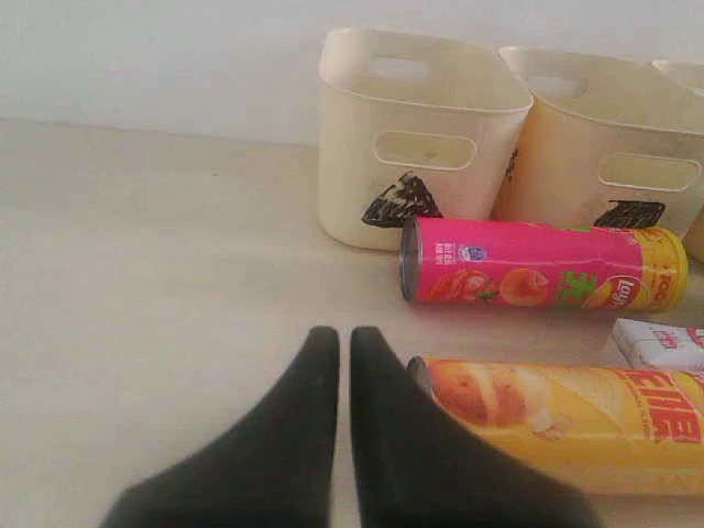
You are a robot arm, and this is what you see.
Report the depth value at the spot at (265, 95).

64.4 centimetres

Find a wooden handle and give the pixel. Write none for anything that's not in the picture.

none

